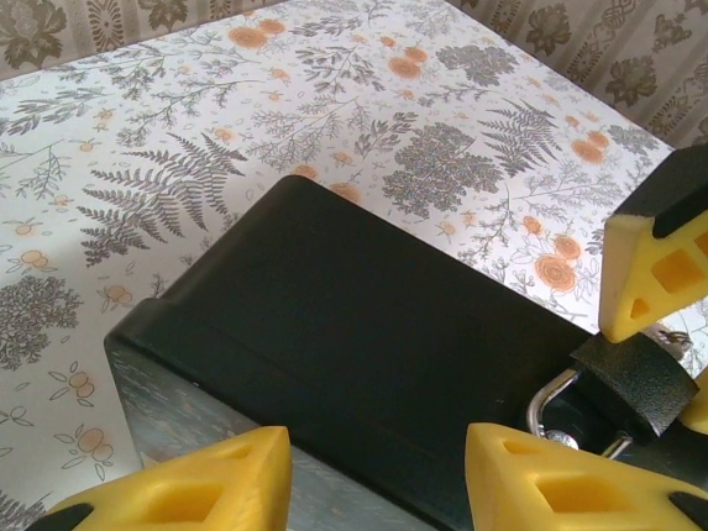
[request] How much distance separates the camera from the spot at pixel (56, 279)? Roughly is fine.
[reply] ~31 centimetres
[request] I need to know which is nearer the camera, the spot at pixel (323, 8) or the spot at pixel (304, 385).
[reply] the spot at pixel (304, 385)
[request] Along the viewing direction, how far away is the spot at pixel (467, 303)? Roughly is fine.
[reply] ~16 centimetres
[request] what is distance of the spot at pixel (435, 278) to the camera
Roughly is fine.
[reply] ~16 centimetres
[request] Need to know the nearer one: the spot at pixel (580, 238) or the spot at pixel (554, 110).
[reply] the spot at pixel (580, 238)
